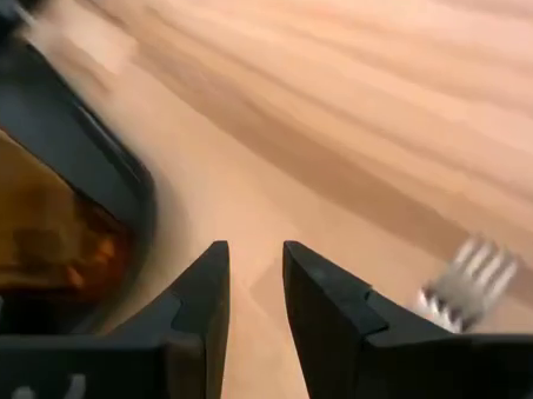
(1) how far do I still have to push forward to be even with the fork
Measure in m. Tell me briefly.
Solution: 0.04m forward.
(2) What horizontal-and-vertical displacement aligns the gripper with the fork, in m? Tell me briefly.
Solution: The offset is 0.09m to the right and 0.04m down.
